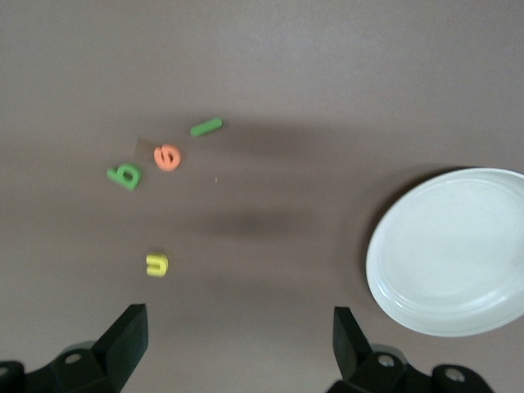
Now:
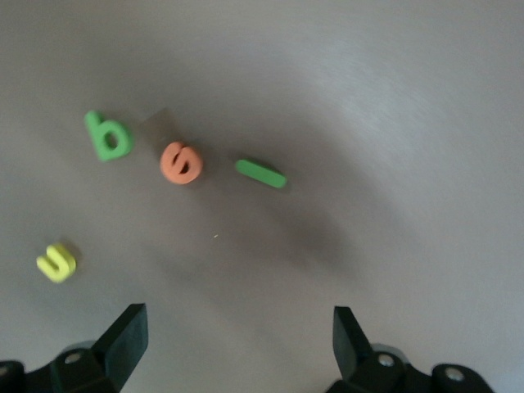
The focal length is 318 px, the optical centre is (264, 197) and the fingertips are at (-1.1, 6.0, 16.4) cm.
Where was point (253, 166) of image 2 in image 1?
[199, 127]
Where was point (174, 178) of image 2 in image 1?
[170, 166]
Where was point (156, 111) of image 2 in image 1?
[136, 142]
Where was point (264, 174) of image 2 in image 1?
[208, 126]
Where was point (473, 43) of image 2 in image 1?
out of view
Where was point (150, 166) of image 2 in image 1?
[155, 172]
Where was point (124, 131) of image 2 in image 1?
[130, 165]
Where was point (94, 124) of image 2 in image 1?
[114, 174]
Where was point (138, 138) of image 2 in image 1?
[139, 162]
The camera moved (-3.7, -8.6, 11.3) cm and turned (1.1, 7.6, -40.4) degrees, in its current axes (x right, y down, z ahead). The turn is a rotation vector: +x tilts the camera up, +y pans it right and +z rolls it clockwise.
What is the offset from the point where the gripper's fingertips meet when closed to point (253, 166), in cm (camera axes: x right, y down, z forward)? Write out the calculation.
Same point in image 1: (199, 127)
Lens distortion: small
With the camera's turn undone = (199, 127) rotated by (-1.1, -7.6, 40.4) degrees = (219, 91)
Parallax in y = 91 - 166 = -75 px
Pixels from centre = 91 - 197 = -106 px
Depth = (focal length · move down - pixels from centre · move ahead) / parallax = (318 · (-8.6) - (-106) · 11.3) / (-75) = (-2734.8 - (-1197.8)) / (-75) = -1537 / (-75) = 20.5 cm
Right of the camera = (x - centre x) · depth / focal length = (253 - 264) · 20.5 / 318 = -0.7 cm
Down from the camera = (y - centre y) · depth / focal length = (166 - 197) · 20.5 / 318 = -2.0 cm
From the fingertips = (right, down, depth) - fingertips = (-0.7, -2.0, 20.5) - (-1.1, 6.0, 16.4) = (0.4, -8.0, 4.1) cm
Between the fingers? no
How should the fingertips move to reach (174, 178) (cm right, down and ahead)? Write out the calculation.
Same point in image 1: (170, 166)
Lens distortion: small
With the camera's turn undone = (170, 166) rotated by (-1.1, -7.6, 40.4) degrees = (169, 100)
Parallax in y = 100 - 178 = -78 px
Pixels from centre = 100 - 197 = -97 px
Depth = (focal length · move down - pixels from centre · move ahead) / parallax = (318 · (-8.6) - (-97) · 11.3) / (-78) = (-2734.8 - (-1096.1)) / (-78) = -1638.7 / (-78) = 21.0 cm
Right of the camera = (x - centre x) · depth / focal length = (174 - 264) · 21.0 / 318 = -5.9 cm
Down from the camera = (y - centre y) · depth / focal length = (178 - 197) · 21.0 / 318 = -1.3 cm
From the fingertips = (right, down, depth) - fingertips = (-5.9, -1.3, 21.0) - (-1.1, 6.0, 16.4) = (-4.8, -7.3, 4.6) cm
Between the fingers? no
